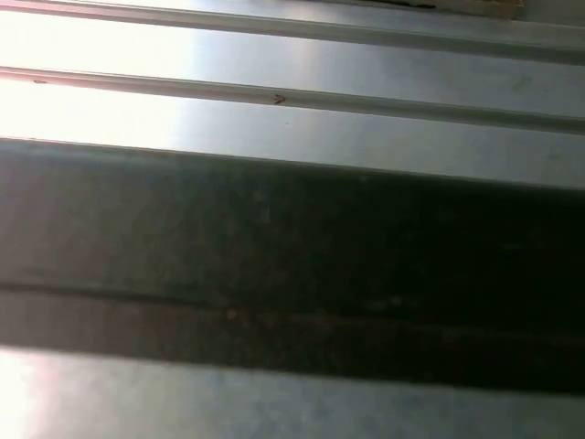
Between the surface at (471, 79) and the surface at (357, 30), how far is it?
approx. 6.8 centimetres
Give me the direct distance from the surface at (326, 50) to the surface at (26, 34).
approx. 16.8 centimetres
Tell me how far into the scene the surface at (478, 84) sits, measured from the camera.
approx. 19.9 centimetres
